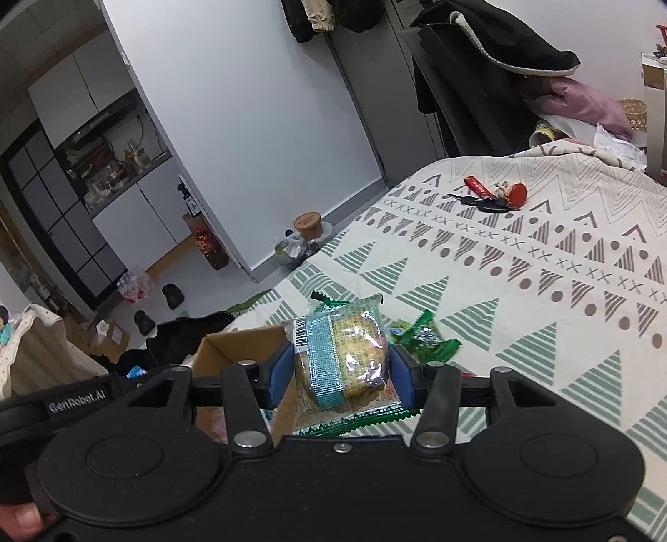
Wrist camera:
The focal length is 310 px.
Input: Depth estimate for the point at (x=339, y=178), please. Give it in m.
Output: approximately 1.62 metres
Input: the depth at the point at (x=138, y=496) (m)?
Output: approximately 0.03 metres
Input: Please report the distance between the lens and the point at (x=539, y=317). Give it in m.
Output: approximately 0.29 metres
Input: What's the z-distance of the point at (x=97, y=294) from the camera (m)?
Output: approximately 2.45 metres
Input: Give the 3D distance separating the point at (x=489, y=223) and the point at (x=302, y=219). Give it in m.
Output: approximately 1.13 metres
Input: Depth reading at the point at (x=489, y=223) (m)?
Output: approximately 0.45 metres
